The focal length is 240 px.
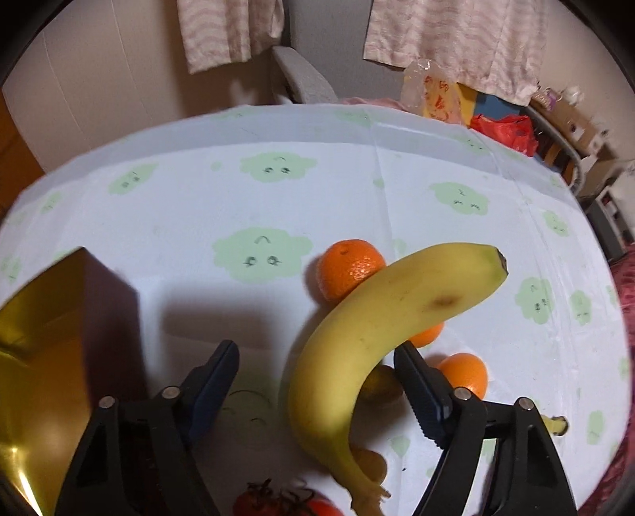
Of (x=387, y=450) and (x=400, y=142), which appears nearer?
(x=387, y=450)

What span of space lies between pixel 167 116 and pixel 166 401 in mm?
1241

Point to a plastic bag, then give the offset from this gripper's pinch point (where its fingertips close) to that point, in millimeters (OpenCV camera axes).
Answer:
[433,95], offset (274, -453, 268)

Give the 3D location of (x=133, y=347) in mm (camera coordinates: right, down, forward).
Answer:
(-110, 43, 113)

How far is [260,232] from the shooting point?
17.0cm

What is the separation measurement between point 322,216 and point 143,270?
14.5 cm

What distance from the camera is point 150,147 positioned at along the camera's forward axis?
0.227 m

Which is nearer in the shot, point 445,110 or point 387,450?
point 387,450

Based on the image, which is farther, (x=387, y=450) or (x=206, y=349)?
(x=206, y=349)

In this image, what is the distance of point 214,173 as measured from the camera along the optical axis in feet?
0.655

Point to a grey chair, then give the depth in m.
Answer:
(302,79), 0.346 m

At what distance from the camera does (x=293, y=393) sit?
3.83 inches

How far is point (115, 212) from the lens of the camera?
0.178 m

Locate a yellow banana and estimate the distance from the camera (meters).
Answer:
(381, 318), 0.095 meters

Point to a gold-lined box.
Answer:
(48, 357)

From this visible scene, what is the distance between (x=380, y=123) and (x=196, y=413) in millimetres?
319

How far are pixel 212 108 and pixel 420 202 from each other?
1.107 meters

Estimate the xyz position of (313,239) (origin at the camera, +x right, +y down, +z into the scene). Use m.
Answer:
(-0.001, -0.026, 0.169)

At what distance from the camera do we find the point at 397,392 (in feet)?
0.354

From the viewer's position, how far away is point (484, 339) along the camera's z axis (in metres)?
0.138

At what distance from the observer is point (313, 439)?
8.5cm
